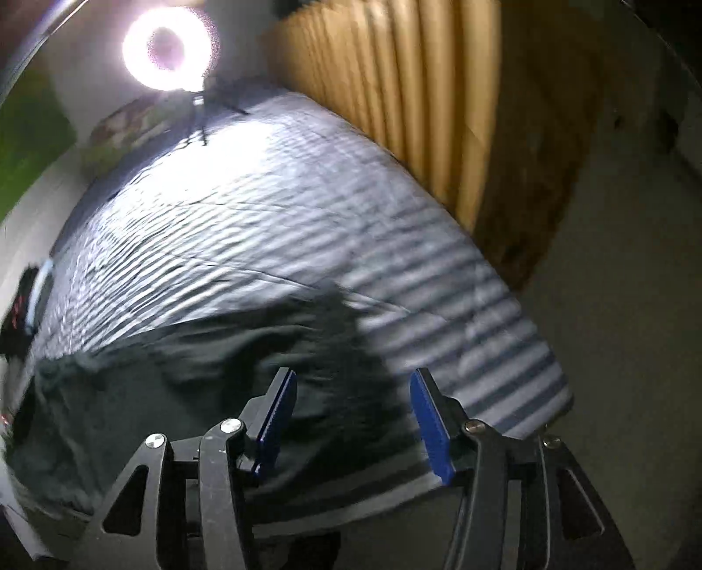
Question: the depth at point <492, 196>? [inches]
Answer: 8.6 in

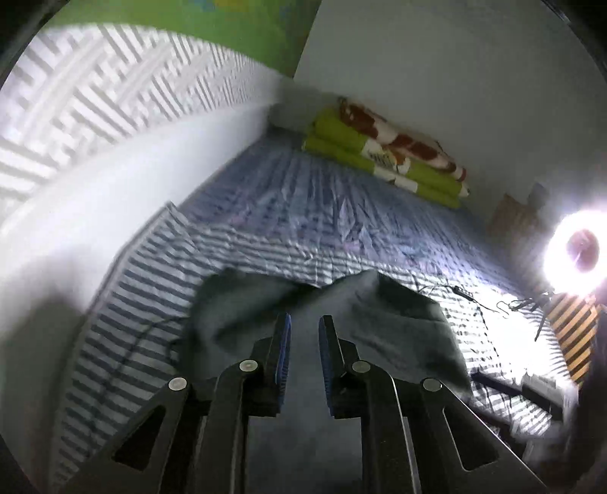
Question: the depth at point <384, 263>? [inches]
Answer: 20.4 in

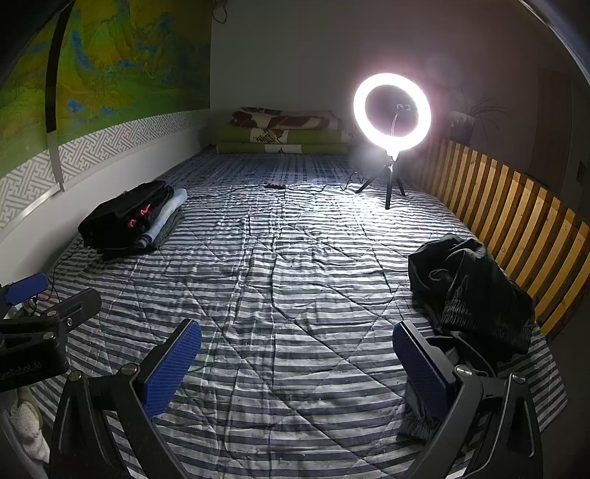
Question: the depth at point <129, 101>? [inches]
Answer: 25.0 in

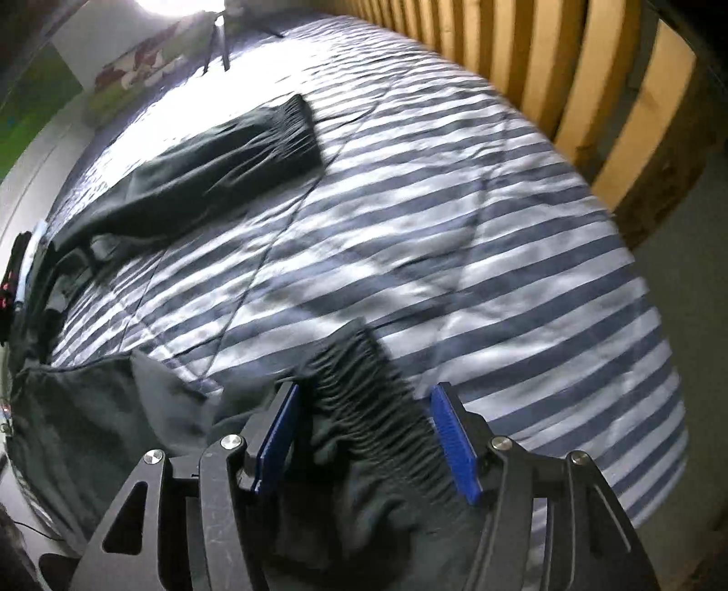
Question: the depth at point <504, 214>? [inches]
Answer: 5.9 in

